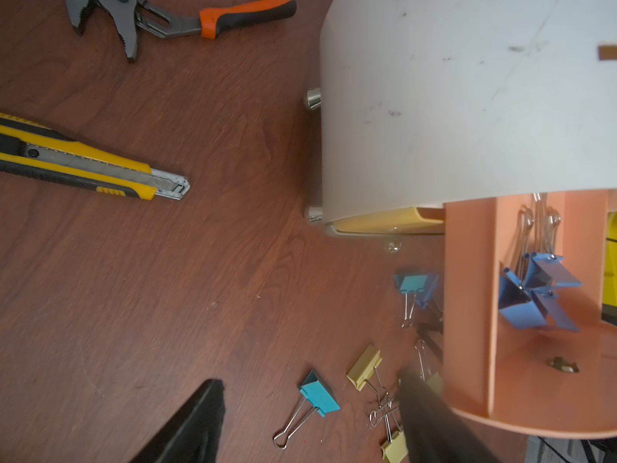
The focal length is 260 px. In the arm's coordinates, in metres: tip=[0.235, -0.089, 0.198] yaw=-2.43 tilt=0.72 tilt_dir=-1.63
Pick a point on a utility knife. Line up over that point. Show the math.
Utility knife: pixel (62, 161)
Where the gripper would land: (214, 297)
Gap right in the image ≈ -0.109 m
Gap up in the image ≈ 0.107 m
Image right, in the arm's axes = (cos(yaw), sin(yaw)) = (cos(-2.43), sin(-2.43)) = (-0.757, -0.653)
Image up, in the arm's axes = (-sin(yaw), cos(yaw)) = (0.653, -0.757)
Move = gap right × image right + gap up × image up = -0.109 × (-0.757, -0.653) + 0.107 × (0.653, -0.757) = (0.152, -0.010) m
Goal = tip + move = (0.235, -0.089) + (0.152, -0.010) = (0.387, -0.099) m
Length of the move = √(0.152² + (-0.010)²) = 0.152 m
Lined up before moving (within 0.02 m)? 0.152 ≥ 0.02, so no
